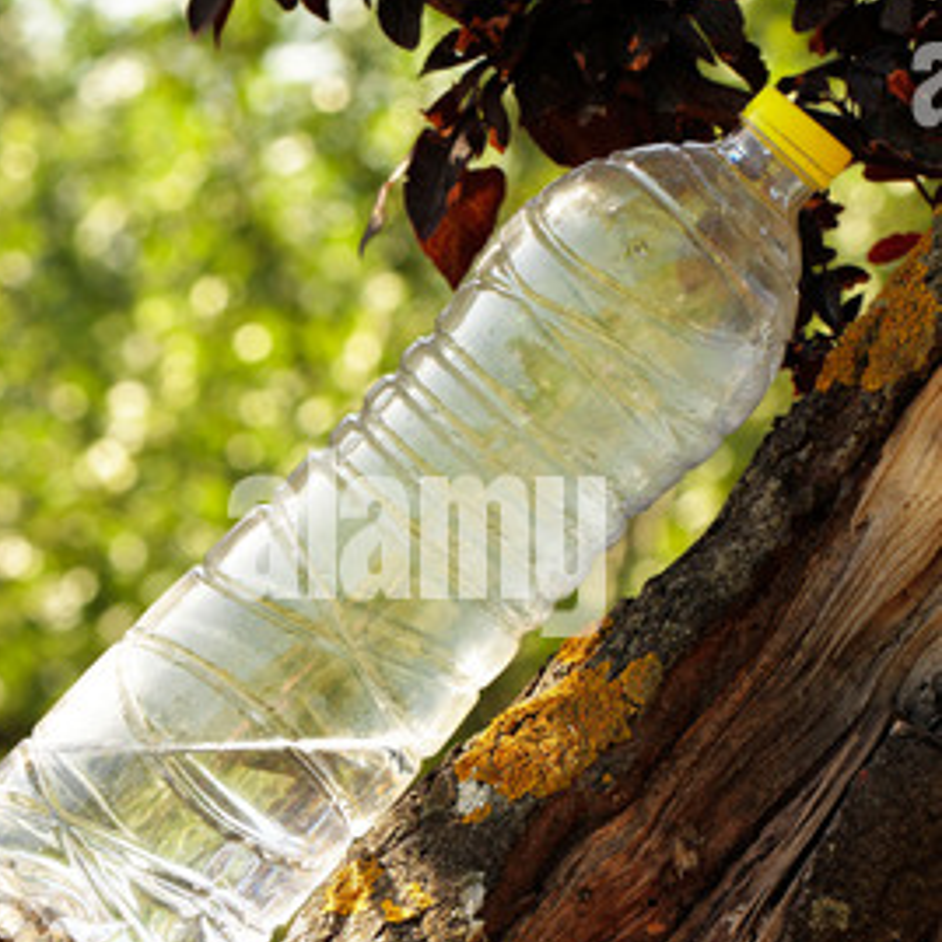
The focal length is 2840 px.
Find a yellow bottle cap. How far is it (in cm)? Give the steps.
Pixel: (796, 138)
Opposite edges: (754, 99), (838, 173)
Size in pixels = sqrt((838 - 754)^2 + (173 - 99)^2) = 112 px
Real size ≈ 2.9 cm
Distance = focal length * real size / size in pixels = 2840 * 2.9 / 112 = 73.5 cm
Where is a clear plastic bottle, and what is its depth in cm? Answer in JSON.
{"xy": [369, 649], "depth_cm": 85.7}
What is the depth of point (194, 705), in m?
0.844
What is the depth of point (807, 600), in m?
0.709
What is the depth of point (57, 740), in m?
0.836
